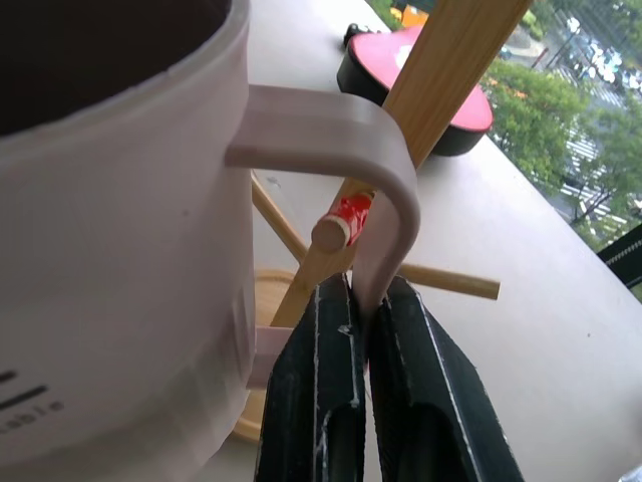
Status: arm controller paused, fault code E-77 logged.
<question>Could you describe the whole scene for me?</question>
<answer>A dark gripper is holding a pale pink mug by its handle, close to a wooden stand with pegs. Behind it, a pink-topped object with a dark base sits on a light tabletop. Beyond the table there are green trees and a street seen from above.</answer>
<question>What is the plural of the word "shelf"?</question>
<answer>Shelves</answer>
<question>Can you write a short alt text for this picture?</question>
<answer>A dark gripper holds a pale pink mug by its handle beside a wooden peg stand.</answer>
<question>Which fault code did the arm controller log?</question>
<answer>E-77</answer>
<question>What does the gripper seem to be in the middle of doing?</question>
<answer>Moving a mug at a peg rack</answer>
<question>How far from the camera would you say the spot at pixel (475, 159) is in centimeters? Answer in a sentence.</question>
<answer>It's about 52.5 cm away.</answer>
